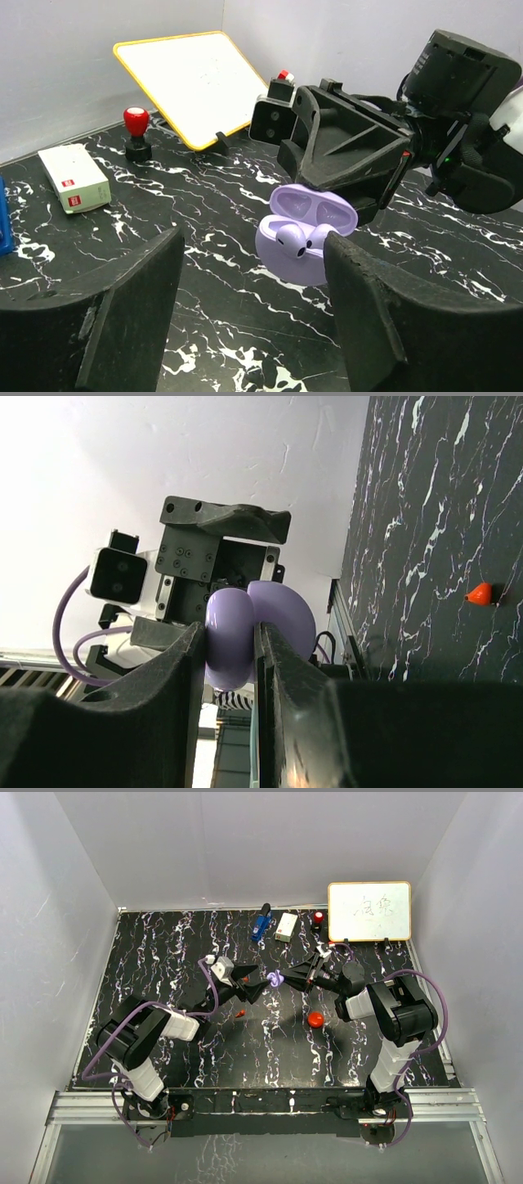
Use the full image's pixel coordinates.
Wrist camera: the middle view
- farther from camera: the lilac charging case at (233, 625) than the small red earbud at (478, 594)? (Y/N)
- N.
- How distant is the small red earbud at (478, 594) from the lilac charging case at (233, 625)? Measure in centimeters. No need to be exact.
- My estimate is 21 cm.
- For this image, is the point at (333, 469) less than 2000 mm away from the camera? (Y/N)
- Y.
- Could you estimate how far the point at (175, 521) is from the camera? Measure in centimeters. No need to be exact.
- It's roughly 27 cm from the lens.
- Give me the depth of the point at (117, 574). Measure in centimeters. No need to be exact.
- Estimated at 29 cm.
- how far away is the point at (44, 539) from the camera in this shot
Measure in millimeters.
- I'd estimate 840 mm.
